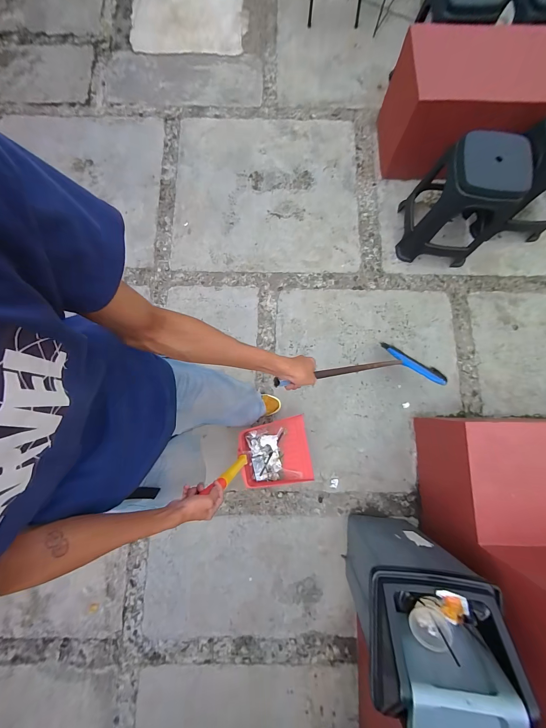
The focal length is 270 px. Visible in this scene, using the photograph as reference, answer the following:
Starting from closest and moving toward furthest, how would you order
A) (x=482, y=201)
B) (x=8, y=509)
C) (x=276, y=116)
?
1. (x=8, y=509)
2. (x=482, y=201)
3. (x=276, y=116)

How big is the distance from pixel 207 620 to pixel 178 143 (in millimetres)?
2424

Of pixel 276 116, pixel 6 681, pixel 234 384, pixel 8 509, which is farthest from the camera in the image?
pixel 276 116

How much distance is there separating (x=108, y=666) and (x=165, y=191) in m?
2.26

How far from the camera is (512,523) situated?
90.2 cm

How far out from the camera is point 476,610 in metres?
0.75

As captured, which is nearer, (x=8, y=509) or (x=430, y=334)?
(x=8, y=509)

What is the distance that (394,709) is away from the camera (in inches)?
25.75

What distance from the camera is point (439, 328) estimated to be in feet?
4.42

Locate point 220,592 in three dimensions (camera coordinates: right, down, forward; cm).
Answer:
(-22.2, 96.8, 118.3)

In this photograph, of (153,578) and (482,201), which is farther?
(153,578)

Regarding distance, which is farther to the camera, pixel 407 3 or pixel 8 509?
pixel 407 3

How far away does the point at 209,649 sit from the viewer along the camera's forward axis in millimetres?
1155

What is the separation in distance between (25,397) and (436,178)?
1.80m

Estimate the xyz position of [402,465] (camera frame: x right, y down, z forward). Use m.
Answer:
(0.600, 0.465, 1.249)

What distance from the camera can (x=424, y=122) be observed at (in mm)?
1128

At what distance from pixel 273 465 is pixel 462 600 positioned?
67.4 centimetres

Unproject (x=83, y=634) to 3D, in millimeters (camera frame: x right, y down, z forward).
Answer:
(-781, 1110, 1159)

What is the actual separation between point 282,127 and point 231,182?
47.8cm

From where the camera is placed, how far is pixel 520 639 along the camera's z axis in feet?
2.41

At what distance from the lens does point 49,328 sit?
21.9 centimetres

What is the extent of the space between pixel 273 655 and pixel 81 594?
0.84 metres

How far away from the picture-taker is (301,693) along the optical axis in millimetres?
1146
